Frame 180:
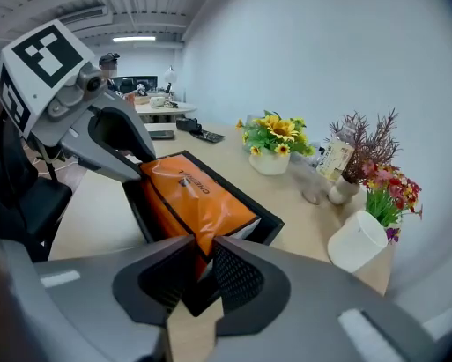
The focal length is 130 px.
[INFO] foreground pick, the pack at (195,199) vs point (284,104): The pack at (195,199)
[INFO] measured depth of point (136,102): 1081 mm
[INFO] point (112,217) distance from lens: 187 mm
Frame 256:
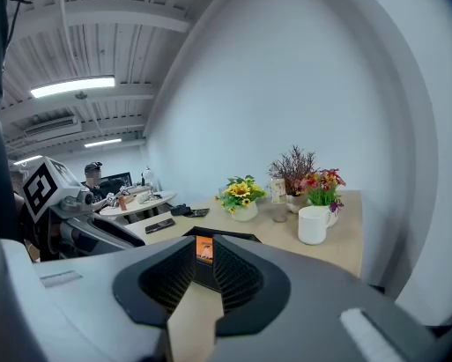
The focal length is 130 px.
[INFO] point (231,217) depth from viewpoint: 671 mm
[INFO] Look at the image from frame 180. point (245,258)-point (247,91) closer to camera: Point (245,258)
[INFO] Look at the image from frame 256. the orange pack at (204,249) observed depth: 309 mm
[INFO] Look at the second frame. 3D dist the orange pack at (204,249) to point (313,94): 947 mm
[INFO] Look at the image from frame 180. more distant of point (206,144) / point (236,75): Point (236,75)
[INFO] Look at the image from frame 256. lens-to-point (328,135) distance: 664 mm
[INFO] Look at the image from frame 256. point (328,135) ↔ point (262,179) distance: 574 mm
